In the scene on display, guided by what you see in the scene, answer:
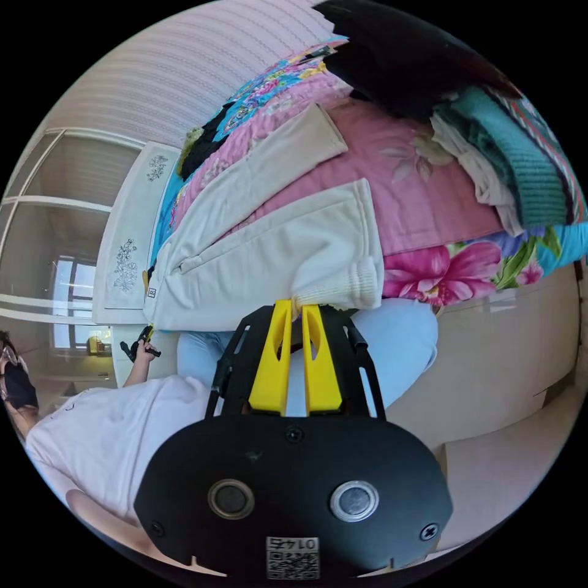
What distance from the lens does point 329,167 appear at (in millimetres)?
277

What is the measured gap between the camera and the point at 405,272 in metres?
0.23

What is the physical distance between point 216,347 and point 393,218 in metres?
0.68

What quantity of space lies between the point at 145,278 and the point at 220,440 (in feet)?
3.82

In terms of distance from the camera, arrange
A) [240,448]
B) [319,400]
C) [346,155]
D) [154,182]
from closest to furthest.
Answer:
1. [240,448]
2. [319,400]
3. [346,155]
4. [154,182]

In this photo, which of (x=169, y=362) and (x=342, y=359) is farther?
(x=169, y=362)

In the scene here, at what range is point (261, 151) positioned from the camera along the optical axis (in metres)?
0.41

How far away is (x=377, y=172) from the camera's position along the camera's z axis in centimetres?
22.2

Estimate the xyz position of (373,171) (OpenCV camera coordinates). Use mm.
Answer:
(137, -216, 226)

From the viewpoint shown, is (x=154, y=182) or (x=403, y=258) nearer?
(x=403, y=258)

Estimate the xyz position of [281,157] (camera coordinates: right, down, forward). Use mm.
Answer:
(-28, -370, 358)

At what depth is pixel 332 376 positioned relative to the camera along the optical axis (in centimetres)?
6.9

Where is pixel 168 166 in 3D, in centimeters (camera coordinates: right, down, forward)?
(-132.3, -142.0, 122.3)

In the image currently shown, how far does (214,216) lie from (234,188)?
0.12 m

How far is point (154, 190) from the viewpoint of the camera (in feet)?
3.78

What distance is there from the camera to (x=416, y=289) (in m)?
0.24

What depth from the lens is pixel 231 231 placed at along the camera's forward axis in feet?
1.47

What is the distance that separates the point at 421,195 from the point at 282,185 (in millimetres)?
288

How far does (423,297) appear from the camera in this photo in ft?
0.79

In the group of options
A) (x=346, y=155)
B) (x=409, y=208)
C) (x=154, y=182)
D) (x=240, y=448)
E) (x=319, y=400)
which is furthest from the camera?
(x=154, y=182)

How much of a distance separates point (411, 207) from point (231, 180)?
567 millimetres

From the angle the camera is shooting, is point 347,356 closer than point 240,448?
No

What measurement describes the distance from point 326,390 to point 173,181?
6.347ft
